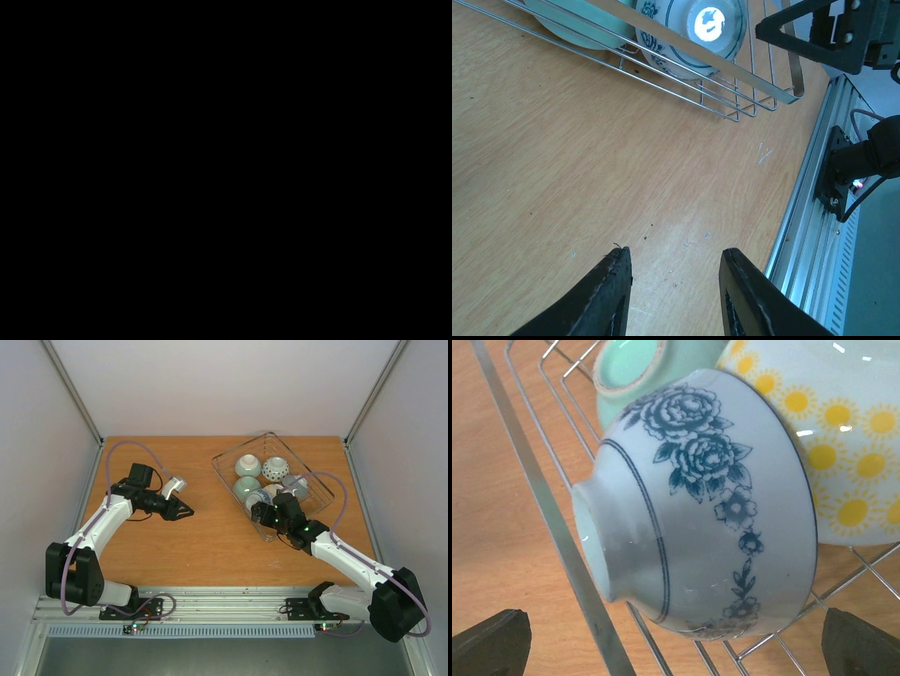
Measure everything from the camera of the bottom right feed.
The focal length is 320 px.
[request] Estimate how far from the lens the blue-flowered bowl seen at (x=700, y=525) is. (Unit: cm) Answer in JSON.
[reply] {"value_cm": 9.4}
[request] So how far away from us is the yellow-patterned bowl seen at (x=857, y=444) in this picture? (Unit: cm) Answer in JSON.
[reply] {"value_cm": 9.9}
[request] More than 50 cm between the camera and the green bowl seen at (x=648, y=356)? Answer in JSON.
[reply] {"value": false}
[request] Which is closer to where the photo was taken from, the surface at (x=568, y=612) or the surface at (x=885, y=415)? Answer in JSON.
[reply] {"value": "surface at (x=885, y=415)"}
